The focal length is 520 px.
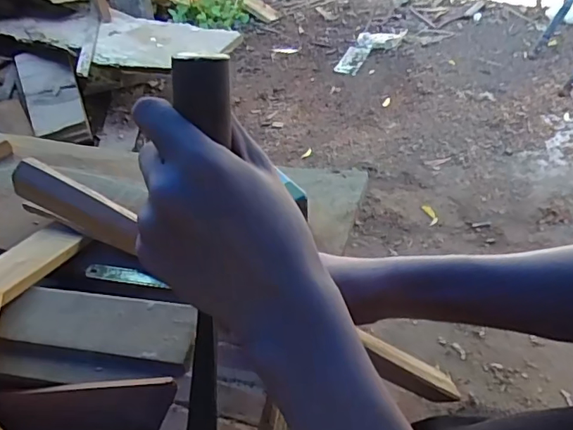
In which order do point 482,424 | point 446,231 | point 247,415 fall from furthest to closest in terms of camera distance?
point 446,231 > point 482,424 > point 247,415

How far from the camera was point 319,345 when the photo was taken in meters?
0.258

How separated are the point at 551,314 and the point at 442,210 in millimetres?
1287

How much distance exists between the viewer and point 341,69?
250.0cm

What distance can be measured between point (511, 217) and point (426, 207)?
0.834ft

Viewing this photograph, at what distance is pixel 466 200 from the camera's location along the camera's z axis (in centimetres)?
170.5

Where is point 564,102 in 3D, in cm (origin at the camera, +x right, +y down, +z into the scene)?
(109.7, -44.5, 208.6)

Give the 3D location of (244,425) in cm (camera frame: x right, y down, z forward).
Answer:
(-3.1, 15.3, 37.7)

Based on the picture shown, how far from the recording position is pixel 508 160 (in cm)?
186.3

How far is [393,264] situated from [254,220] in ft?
0.667

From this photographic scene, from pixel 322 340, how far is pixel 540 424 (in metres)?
0.289

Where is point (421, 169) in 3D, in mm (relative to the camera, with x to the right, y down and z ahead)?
(474, -162, 1843)

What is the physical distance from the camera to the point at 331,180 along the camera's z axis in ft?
2.365

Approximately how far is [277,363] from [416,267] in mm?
201

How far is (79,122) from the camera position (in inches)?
75.29

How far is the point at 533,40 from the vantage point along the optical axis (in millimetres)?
2524

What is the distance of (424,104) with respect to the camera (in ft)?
7.098

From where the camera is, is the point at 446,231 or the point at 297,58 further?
the point at 297,58

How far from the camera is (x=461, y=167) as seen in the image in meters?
1.827

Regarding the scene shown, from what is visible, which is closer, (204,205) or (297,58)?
(204,205)

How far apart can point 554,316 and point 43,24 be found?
2153 mm

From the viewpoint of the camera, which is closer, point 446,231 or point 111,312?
point 111,312

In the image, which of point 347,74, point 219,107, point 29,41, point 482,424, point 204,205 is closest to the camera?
point 204,205
